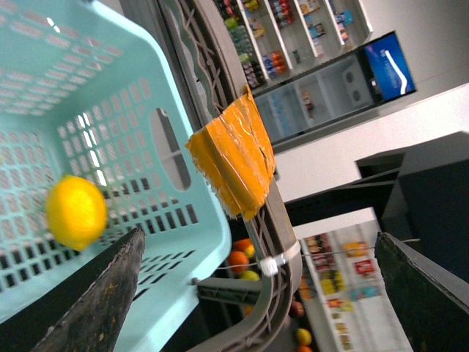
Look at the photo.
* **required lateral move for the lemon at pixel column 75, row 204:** left
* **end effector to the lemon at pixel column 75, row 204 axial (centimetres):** 20
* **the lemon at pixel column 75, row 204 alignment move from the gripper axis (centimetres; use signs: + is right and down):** (-19, 13)
